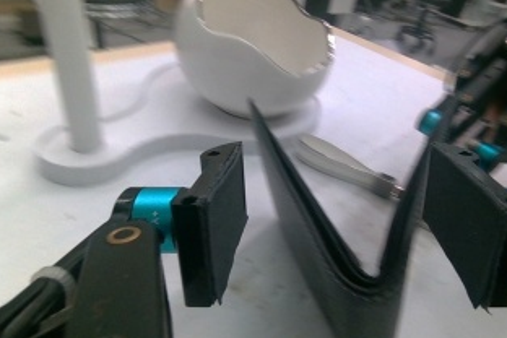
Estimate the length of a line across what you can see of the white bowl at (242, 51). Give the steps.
Real span ≈ 12.6 cm
Edge pixels: (179, 3), (318, 90)
Span in pixels = √((318 - 179)² + (90 - 3)²) = 164 px
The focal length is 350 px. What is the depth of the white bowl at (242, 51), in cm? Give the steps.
Distance from the camera = focal length · real span / span in pixels = 350 · 12.6 / 164 = 26.9 cm
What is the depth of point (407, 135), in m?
0.380
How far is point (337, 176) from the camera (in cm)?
29.1
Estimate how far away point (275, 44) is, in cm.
35.1
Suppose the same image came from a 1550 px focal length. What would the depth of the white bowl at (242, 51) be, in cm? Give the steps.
Distance from the camera = focal length · real span / span in pixels = 1550 · 12.6 / 164 = 119.1 cm
